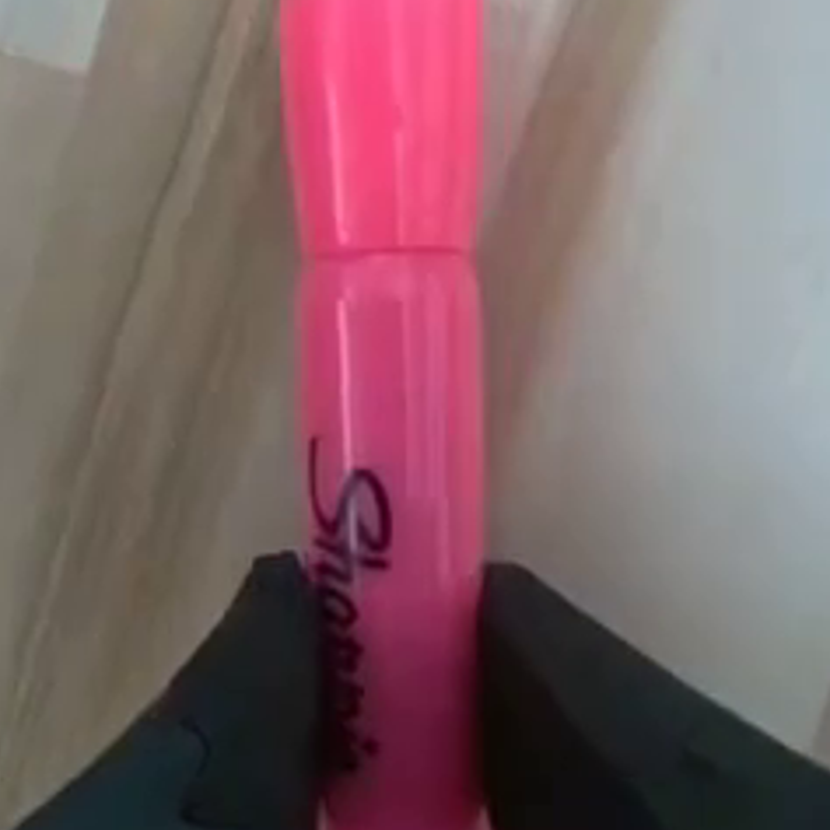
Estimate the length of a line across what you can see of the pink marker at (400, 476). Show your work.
Real size: about 1.4 cm
Edges: (309, 478), (480, 475)
Size in pixels = sqrt((480 - 309)^2 + (478 - 475)^2) = 171 px
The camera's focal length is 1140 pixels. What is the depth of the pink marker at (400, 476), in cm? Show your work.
Distance = focal length * real size / size in pixels = 1140 * 1.4 / 171 = 9.3 cm
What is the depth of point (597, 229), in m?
0.100
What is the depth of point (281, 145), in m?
0.106
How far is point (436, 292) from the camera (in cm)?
9.3
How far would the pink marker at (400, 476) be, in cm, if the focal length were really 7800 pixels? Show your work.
Distance = focal length * real size / size in pixels = 7800 * 1.4 / 171 = 63.9 cm
